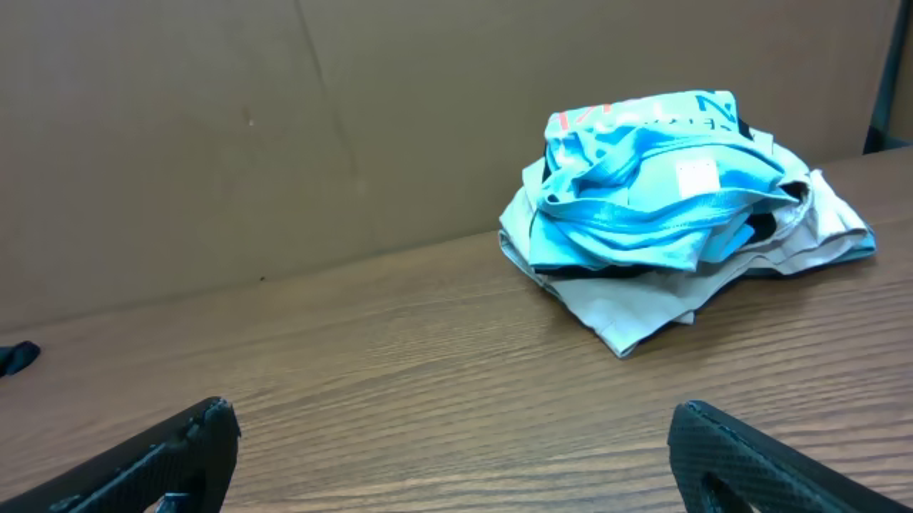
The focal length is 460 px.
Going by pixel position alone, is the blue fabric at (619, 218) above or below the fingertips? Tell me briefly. In the image, the blue fabric at (619, 218) is above the fingertips.
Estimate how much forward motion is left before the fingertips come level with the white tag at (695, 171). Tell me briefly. 25.3 centimeters in the pointing direction.
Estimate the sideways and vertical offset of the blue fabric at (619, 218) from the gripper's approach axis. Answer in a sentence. It's 12.3 centimeters right and 4.7 centimeters down.
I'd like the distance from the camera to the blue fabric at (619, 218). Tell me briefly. Approximately 34.3 centimeters.
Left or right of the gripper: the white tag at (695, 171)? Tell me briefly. Right, as far as I can tell.
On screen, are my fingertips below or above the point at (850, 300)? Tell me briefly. The fingertips appear below the point at (850, 300) in the photo.
